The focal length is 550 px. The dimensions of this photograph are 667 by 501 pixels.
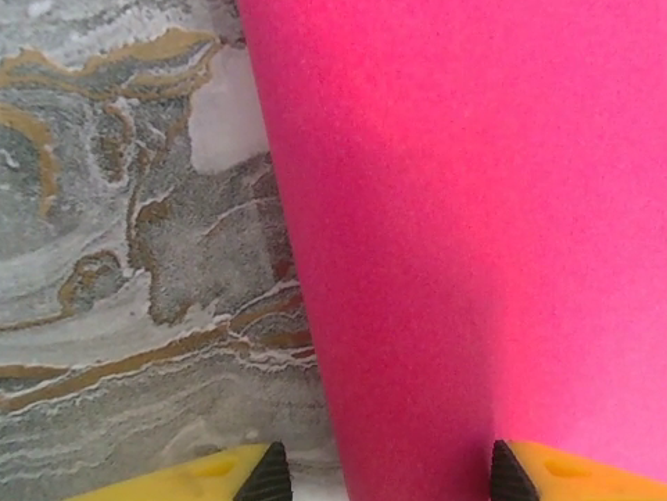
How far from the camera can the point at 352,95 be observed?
0.080m

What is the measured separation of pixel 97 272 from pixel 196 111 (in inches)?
1.07

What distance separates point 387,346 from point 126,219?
0.044 metres

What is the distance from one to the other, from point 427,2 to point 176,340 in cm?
6.4

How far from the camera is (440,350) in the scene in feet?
0.297

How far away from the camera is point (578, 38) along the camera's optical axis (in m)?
0.091

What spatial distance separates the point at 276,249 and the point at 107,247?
24 millimetres

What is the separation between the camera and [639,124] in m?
0.098

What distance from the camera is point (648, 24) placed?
96 mm

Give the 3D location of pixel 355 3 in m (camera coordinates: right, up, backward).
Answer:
(0.003, 0.035, -0.079)

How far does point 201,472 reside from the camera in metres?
0.077

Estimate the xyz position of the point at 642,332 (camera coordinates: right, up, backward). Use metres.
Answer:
(0.064, -0.017, -0.107)

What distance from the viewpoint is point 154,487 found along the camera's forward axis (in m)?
0.073

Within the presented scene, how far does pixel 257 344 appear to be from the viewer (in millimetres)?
89

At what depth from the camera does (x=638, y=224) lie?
10.2cm

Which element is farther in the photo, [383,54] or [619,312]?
[619,312]

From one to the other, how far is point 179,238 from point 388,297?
1.30 inches

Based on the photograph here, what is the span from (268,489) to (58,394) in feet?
0.110

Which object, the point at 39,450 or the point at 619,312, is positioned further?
the point at 619,312

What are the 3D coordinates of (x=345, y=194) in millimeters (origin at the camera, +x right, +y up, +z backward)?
(2, 8, -82)

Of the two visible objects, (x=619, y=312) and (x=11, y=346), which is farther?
(x=619, y=312)
